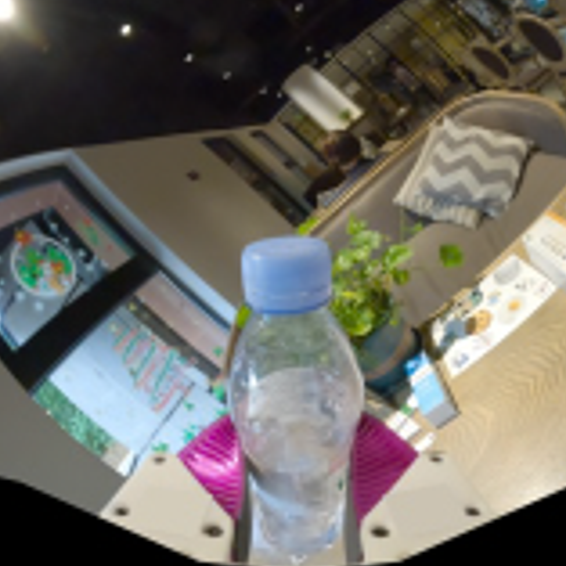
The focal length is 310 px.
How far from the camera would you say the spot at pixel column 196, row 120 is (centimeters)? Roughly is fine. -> 339 cm
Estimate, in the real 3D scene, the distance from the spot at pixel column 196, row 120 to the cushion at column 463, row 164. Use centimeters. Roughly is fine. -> 335 cm
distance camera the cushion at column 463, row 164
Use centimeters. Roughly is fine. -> 99 cm
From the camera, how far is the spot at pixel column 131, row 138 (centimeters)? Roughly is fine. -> 235 cm
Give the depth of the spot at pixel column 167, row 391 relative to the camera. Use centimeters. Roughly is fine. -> 129 cm
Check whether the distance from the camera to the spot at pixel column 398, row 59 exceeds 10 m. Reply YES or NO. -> NO
